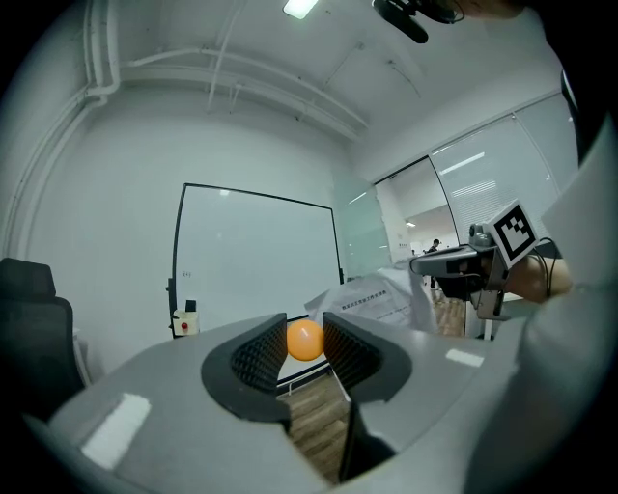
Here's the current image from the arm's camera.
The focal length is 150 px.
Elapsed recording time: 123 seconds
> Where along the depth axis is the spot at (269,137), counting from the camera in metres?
1.58 meters
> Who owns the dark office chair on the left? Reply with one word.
Unknown
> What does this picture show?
It shows a wide-angle view of a gripper holding an orange ball in a white room with a whiteboard.
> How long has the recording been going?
123 seconds
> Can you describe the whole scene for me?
A gripper with black, ridged fingers holds a small orange ball in a pale room with pipes along the ceiling. Behind it are a large whiteboard, a dark chair on the left and glass panels on the right. A person's hand and another device with a black-and-white square marker are also visible on the right.
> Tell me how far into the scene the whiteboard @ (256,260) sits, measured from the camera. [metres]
0.89 meters
